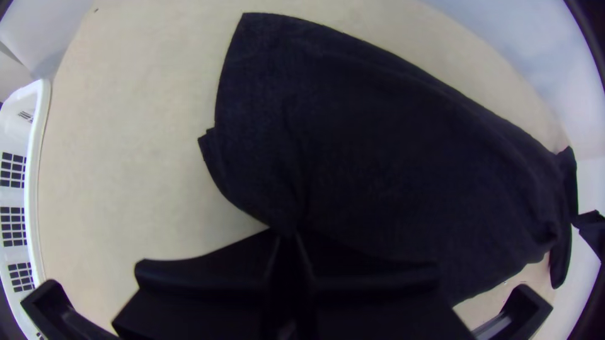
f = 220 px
real distance the spot at (375, 78) to the spot at (420, 154): 5.3 centimetres
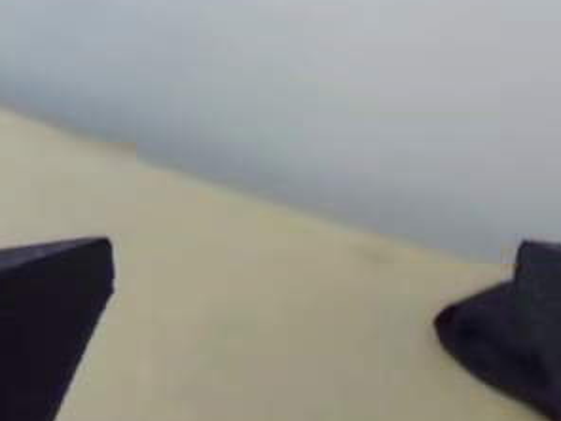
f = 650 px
real distance the spot at (27, 340) to the spot at (277, 391): 30.5 centimetres
